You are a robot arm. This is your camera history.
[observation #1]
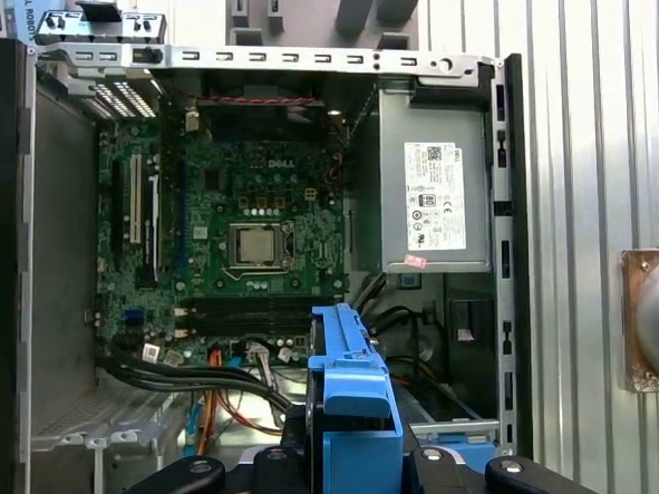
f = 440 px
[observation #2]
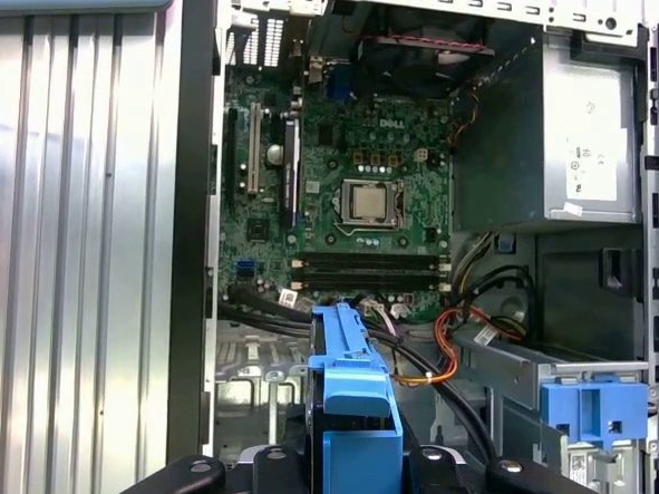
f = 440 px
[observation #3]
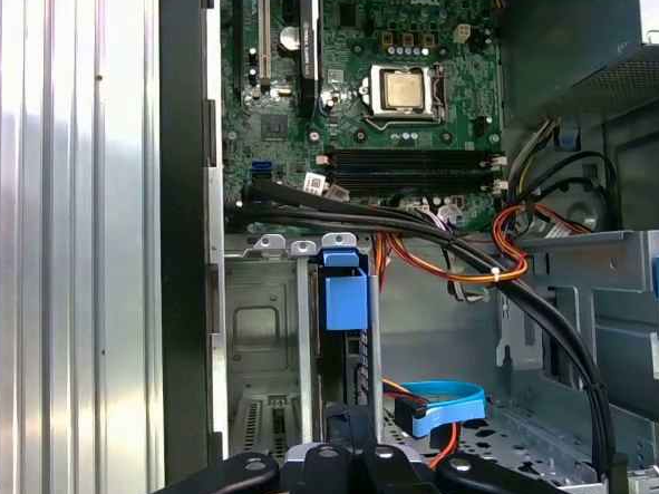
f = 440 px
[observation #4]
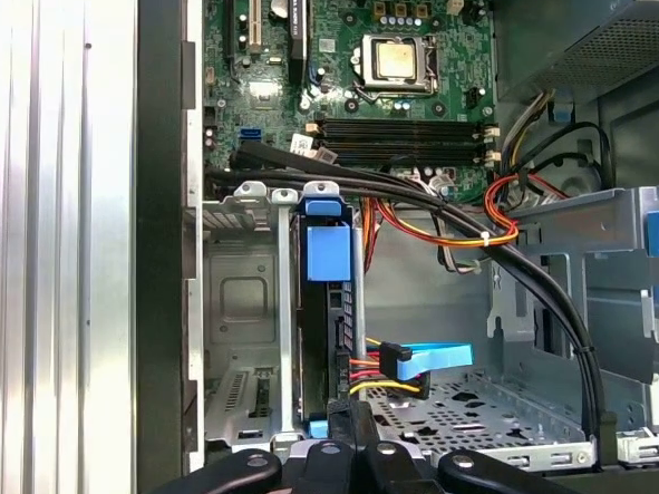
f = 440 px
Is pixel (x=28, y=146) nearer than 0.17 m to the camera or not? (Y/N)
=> N
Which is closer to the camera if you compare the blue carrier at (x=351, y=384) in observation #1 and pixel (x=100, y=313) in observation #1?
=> the blue carrier at (x=351, y=384) in observation #1
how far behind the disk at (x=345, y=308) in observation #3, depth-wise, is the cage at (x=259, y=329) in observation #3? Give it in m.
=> 0.144 m
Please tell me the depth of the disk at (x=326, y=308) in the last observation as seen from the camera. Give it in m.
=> 0.215 m
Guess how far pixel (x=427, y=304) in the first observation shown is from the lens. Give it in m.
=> 0.465 m
